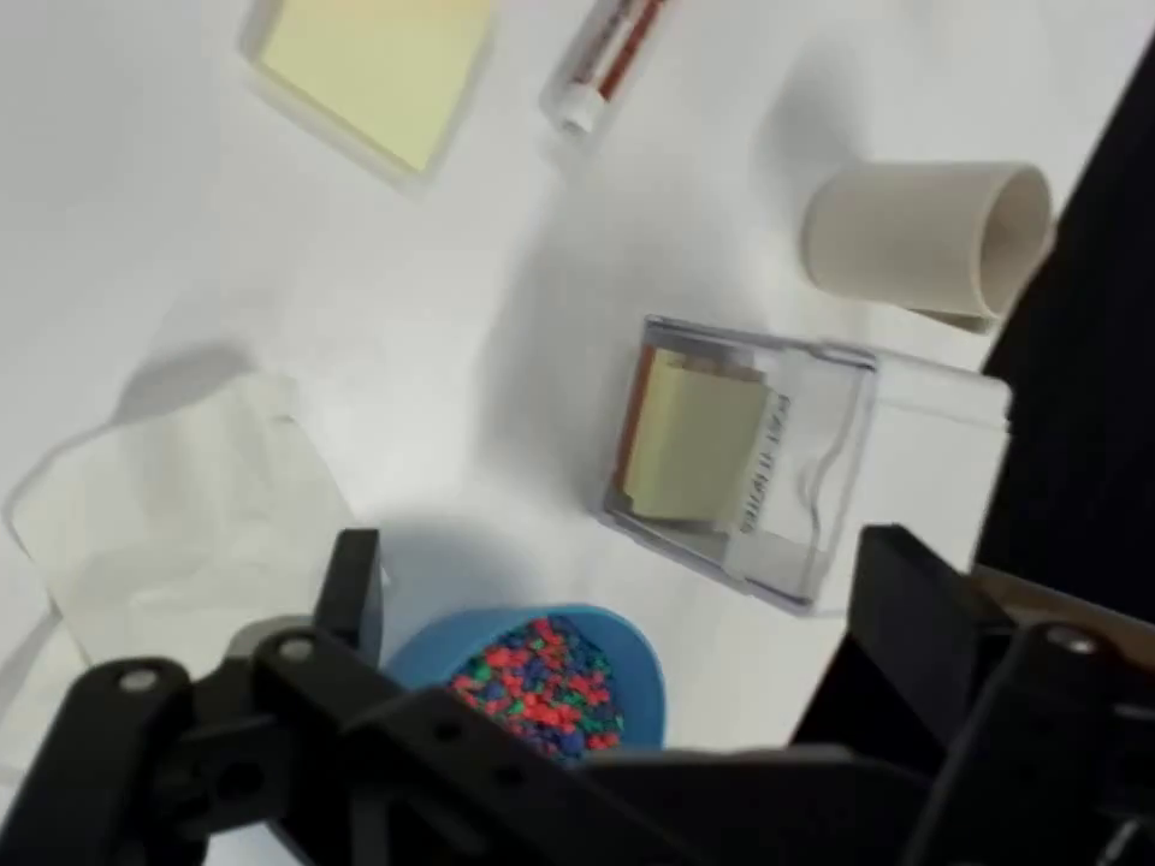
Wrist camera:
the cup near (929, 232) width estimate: 7.9 centimetres
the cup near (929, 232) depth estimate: 45.2 centimetres
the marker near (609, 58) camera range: 38.8 centimetres
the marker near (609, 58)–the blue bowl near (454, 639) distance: 26.6 centimetres
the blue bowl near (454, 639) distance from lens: 39.3 centimetres
